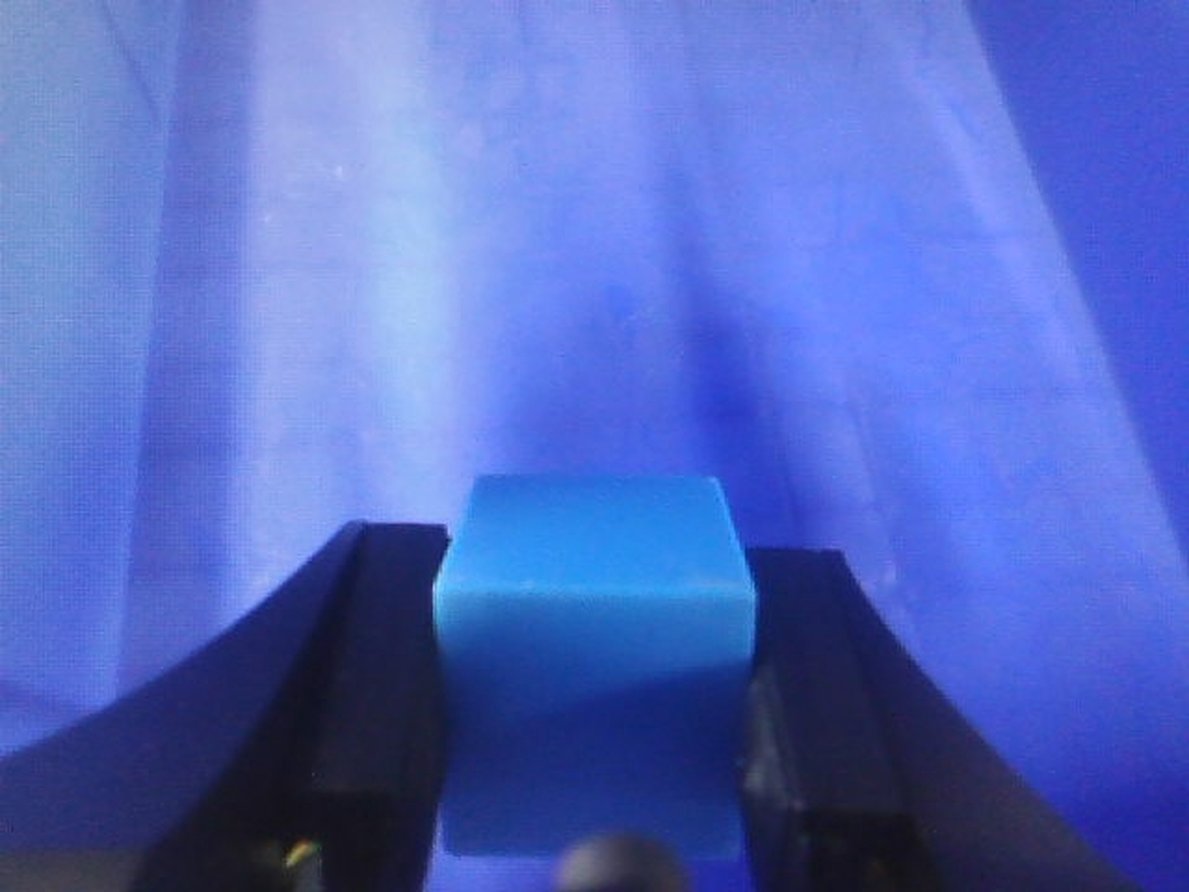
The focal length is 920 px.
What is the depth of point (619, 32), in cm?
35.5
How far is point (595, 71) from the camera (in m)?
0.345
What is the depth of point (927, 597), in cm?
27.0
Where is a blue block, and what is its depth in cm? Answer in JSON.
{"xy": [597, 595], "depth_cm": 9.2}
